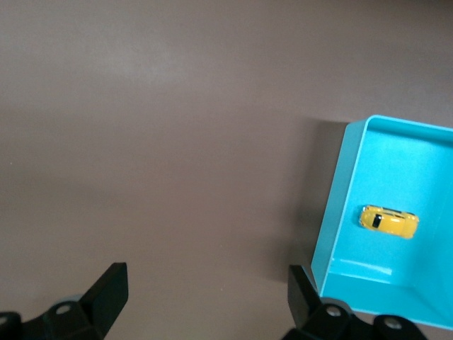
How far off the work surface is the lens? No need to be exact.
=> It's 21 in up.
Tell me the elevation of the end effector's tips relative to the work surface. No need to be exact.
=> I'd estimate 15 in.
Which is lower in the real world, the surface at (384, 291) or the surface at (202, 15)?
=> It's the surface at (202, 15).
